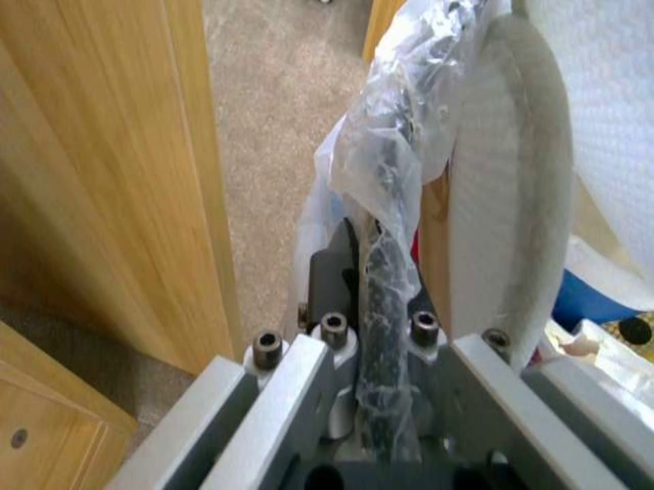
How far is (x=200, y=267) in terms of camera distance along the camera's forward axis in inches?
9.70

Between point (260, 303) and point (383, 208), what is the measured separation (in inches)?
18.49

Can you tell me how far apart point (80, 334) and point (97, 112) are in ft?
1.407

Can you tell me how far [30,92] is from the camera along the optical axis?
0.173 metres

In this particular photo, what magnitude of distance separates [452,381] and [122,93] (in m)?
0.168

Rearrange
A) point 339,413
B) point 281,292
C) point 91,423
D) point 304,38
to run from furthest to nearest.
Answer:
1. point 304,38
2. point 281,292
3. point 91,423
4. point 339,413

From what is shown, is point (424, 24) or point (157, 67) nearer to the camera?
point (424, 24)

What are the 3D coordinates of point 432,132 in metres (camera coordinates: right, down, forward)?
(0.040, -0.031, 0.122)

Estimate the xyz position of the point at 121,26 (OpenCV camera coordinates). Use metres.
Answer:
(-0.084, -0.068, 0.137)

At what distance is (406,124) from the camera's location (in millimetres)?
115

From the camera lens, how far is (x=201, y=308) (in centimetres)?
29.9

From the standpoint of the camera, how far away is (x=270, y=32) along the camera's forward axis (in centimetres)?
87.3

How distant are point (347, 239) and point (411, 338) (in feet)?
0.129

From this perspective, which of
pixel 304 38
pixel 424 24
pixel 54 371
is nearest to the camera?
pixel 424 24

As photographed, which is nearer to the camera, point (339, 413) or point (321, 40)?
point (339, 413)

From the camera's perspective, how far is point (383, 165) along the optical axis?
11.3 centimetres

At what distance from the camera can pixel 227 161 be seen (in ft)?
2.234

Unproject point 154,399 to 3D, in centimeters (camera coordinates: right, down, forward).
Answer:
(-24.1, 16.4, 47.0)

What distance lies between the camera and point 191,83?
0.515ft

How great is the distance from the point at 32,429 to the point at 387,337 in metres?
0.441

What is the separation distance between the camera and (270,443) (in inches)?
2.62

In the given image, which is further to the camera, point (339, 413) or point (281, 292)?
point (281, 292)

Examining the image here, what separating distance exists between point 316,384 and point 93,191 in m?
0.209
